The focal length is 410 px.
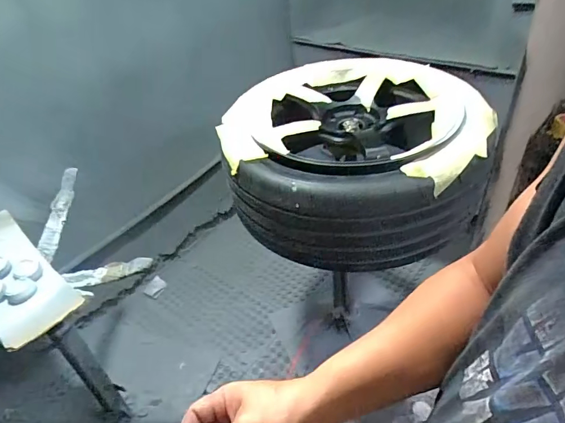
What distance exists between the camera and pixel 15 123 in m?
1.529

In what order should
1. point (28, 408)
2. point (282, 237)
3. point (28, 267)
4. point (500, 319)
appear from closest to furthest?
point (500, 319), point (282, 237), point (28, 267), point (28, 408)

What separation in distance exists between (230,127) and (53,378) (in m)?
1.302

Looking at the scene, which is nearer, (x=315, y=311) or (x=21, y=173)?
(x=21, y=173)

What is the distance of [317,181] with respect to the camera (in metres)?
0.797

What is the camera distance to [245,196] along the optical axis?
90.3cm

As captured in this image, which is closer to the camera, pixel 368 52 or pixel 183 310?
pixel 183 310

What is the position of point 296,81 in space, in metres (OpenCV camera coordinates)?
(0.039, -0.358, 1.135)

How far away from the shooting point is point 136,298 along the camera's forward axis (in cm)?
189.8

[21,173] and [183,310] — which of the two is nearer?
[21,173]

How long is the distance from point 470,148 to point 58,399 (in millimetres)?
1659

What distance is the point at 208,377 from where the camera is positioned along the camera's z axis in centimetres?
159.6

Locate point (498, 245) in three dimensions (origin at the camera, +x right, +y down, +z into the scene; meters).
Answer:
(0.218, 0.034, 0.411)

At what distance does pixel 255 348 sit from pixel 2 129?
1280 millimetres

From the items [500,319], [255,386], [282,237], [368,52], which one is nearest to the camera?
[500,319]

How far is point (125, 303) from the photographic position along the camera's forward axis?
1.877 m

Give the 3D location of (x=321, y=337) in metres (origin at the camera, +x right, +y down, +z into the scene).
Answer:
(0.165, 0.527, 1.700)

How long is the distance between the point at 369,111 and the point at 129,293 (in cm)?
144.4

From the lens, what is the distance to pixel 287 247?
91.0 centimetres

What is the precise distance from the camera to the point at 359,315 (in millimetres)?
1691

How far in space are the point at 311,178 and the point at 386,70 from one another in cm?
55.6

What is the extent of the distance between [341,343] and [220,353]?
0.499 meters

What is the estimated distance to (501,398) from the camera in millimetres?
285
